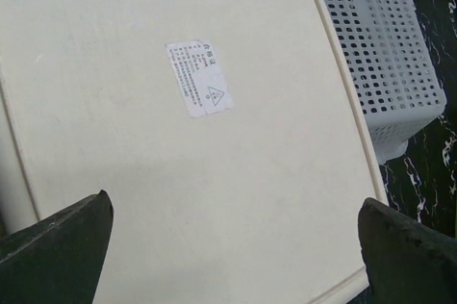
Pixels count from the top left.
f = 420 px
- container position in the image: [156, 185]
